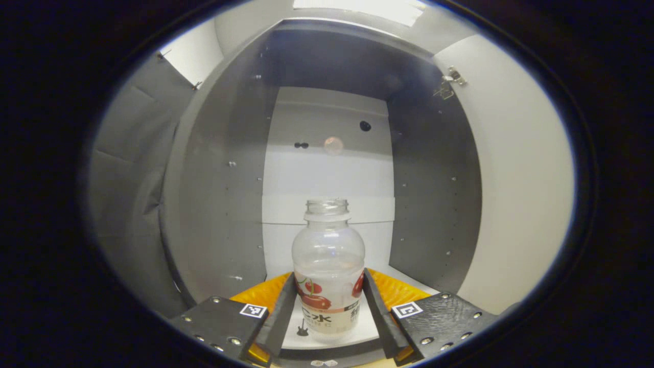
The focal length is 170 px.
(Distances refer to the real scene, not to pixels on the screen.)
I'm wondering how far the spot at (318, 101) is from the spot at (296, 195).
13.1 inches
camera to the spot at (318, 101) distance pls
17.6 inches
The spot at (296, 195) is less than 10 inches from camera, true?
No
